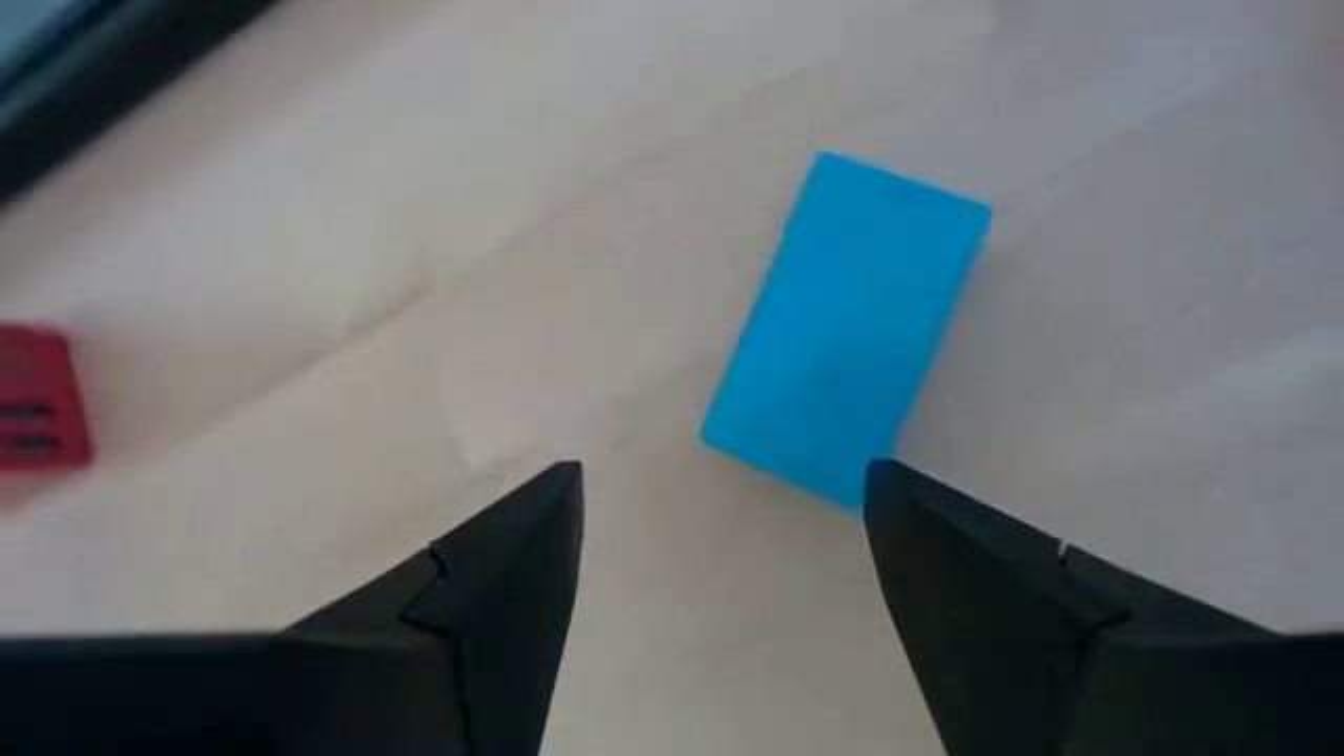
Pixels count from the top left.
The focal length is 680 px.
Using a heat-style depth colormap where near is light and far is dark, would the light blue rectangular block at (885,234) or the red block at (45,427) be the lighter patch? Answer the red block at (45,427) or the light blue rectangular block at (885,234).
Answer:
the light blue rectangular block
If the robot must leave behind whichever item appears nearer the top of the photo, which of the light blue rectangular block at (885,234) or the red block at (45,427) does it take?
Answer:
the red block
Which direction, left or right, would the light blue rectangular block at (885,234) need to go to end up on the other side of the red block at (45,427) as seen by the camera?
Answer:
left
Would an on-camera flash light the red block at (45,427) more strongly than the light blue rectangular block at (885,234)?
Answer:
no
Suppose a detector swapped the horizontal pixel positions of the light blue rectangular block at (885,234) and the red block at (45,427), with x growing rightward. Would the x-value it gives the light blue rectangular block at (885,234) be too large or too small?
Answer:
too small
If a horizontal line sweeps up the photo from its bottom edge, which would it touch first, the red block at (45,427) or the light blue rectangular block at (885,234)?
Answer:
the red block
